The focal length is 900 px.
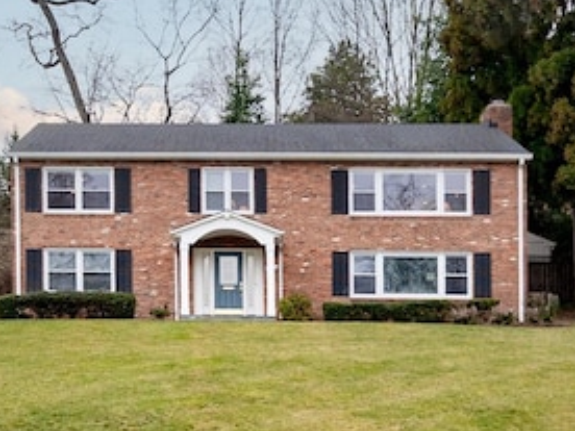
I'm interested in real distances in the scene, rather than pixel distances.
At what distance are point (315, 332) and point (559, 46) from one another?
15.8 m

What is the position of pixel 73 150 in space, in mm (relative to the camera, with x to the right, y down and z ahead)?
(-5554, -1677, 23150)

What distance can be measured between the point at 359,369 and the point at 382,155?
11.0m

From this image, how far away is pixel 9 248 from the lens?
2943 cm

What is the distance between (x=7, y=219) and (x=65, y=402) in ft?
72.0

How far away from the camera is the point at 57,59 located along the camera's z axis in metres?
35.9

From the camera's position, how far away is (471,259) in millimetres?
23747

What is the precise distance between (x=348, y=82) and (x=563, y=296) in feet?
43.4

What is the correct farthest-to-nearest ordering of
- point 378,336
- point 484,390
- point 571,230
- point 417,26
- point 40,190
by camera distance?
point 417,26
point 571,230
point 40,190
point 378,336
point 484,390

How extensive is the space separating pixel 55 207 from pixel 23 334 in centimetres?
645

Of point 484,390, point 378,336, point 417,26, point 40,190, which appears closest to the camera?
point 484,390

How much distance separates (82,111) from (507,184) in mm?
17983

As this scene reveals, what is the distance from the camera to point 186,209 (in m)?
23.3

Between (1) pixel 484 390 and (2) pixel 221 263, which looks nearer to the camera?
(1) pixel 484 390

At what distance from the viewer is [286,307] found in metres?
22.5

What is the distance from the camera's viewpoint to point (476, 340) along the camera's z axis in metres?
17.4

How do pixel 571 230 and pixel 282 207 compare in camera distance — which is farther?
pixel 571 230

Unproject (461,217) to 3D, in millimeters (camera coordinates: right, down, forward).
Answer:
(4524, 58, 23823)

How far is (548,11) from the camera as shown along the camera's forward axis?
1133 inches

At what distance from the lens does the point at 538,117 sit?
2823 cm

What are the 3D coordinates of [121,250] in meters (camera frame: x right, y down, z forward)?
(-4.29, 0.92, 23.10)

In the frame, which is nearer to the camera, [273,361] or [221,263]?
[273,361]

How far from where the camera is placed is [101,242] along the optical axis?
2312 centimetres
